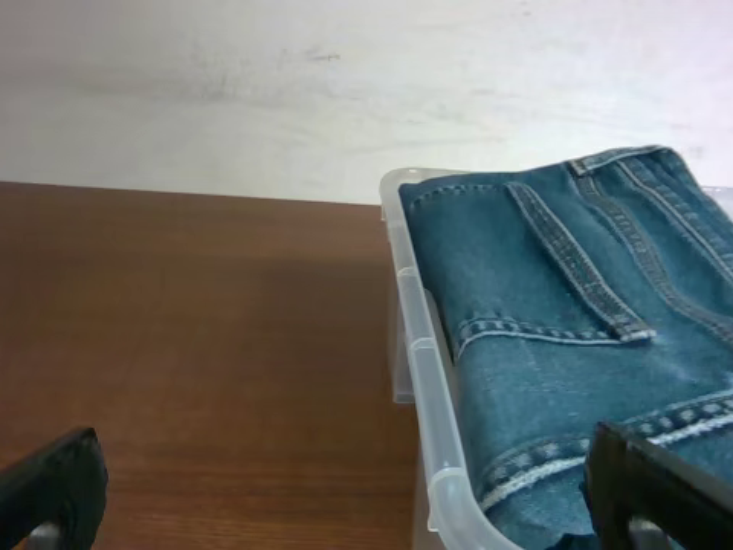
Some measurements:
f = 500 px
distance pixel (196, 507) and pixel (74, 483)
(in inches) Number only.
8.1
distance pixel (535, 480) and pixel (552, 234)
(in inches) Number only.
5.9
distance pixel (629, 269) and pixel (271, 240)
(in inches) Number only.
14.4
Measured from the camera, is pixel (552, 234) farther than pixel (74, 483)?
Yes.
